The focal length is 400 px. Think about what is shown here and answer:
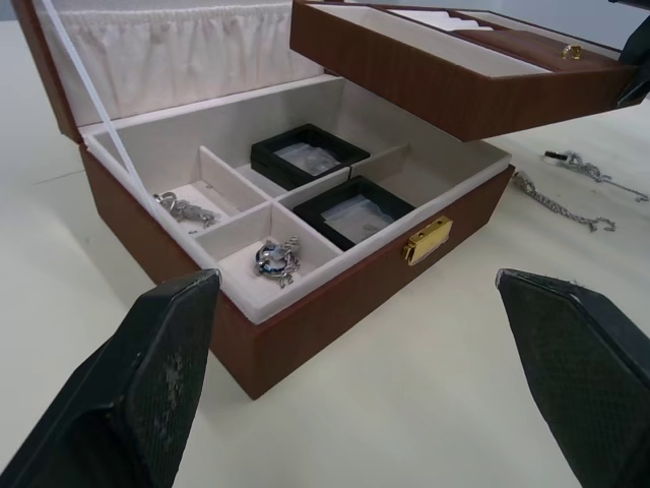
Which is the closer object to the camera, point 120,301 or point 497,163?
point 120,301

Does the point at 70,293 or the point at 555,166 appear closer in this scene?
the point at 70,293

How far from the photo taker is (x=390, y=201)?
0.278m

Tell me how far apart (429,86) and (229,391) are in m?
0.172

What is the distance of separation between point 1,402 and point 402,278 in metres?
0.196

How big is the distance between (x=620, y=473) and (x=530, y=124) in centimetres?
19.6

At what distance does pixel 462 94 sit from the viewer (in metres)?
0.183

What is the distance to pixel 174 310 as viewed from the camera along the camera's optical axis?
71mm

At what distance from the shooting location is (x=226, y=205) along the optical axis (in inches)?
10.80

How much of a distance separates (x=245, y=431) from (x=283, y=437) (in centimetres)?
1.7

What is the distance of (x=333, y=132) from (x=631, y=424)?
334 millimetres

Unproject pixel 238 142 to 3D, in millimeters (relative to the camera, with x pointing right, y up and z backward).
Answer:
(-66, 75, -299)

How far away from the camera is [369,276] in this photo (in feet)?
0.624

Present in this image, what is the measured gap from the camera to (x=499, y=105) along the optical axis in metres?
0.188

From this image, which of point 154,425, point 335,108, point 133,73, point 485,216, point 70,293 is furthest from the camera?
point 335,108

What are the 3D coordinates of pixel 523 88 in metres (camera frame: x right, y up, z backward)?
(0.096, 0.075, -0.193)

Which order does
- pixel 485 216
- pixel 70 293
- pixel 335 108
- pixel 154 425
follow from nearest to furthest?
pixel 154 425 < pixel 70 293 < pixel 485 216 < pixel 335 108

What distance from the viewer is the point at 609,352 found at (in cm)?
6.3

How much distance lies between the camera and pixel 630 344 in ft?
0.205

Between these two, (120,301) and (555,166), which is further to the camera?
(555,166)

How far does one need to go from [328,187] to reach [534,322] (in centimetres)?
20.4

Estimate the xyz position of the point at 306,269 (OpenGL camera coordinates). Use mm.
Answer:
(-12, -16, -234)

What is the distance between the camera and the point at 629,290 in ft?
0.889
